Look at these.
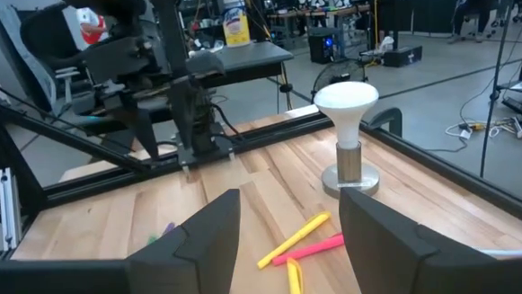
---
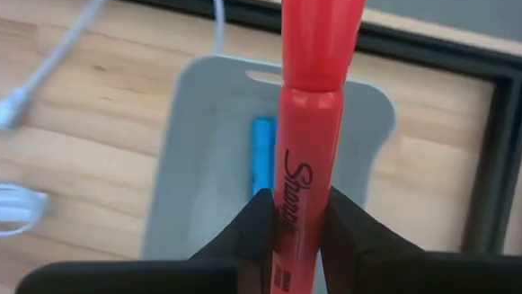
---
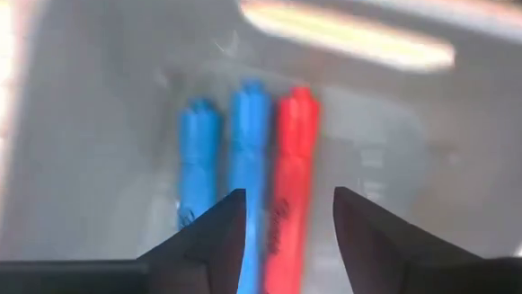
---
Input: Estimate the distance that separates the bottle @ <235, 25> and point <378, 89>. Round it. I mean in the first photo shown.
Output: Looks like 2.7 m.
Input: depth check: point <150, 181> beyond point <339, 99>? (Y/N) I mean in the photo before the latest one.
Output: Y
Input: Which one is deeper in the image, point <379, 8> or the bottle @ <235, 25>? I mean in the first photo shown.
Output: Point <379, 8>, it's more distant.
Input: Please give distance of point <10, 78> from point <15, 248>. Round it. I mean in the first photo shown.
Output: Close to 4.7 m.
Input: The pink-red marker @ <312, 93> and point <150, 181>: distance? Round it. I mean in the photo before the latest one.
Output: 0.2 m
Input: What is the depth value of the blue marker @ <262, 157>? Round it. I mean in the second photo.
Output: The depth is 0.2 m.
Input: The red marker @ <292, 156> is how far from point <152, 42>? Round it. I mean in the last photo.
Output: It's about 0.1 m.
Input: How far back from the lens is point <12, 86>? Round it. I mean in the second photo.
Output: 0.3 m.
